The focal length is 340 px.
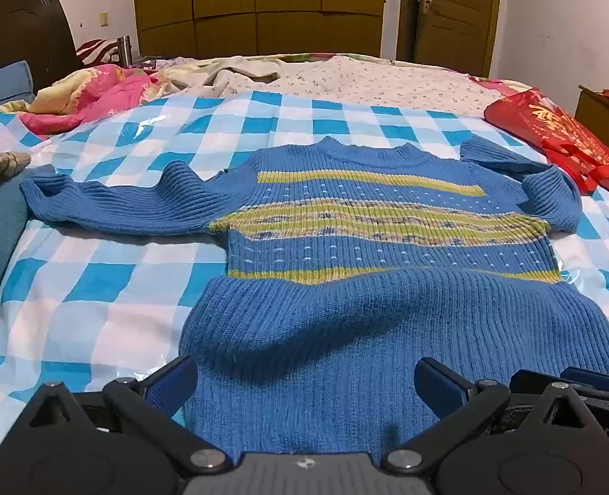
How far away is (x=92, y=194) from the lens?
340 millimetres

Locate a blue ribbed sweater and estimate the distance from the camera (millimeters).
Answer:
(347, 329), 193 millimeters

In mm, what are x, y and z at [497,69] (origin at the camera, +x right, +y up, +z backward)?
(1748, 1692, -2383)

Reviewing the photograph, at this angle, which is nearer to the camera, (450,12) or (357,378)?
(357,378)

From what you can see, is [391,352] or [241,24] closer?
[391,352]

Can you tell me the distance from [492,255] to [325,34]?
214.1 centimetres

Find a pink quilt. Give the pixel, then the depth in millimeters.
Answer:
(92, 95), 677 millimeters

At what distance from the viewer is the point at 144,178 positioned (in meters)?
0.380

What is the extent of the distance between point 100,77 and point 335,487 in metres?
0.994

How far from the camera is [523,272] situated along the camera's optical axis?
0.273 meters

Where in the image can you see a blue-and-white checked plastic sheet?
(77,293)

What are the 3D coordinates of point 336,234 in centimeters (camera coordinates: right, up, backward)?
(2.7, 1.1, -28.7)

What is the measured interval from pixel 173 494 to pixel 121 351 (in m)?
0.183

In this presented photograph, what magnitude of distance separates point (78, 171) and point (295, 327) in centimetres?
45.6

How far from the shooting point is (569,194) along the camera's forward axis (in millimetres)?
334

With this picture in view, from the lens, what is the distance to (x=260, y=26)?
6.020 feet

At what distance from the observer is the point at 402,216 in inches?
12.38

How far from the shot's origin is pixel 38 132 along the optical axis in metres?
0.564

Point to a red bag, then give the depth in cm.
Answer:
(572, 149), 48.2 cm

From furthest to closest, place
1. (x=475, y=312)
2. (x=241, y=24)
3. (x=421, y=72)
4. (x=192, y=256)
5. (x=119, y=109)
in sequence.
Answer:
(x=241, y=24) → (x=421, y=72) → (x=119, y=109) → (x=192, y=256) → (x=475, y=312)

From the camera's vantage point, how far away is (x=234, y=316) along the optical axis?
0.578 feet
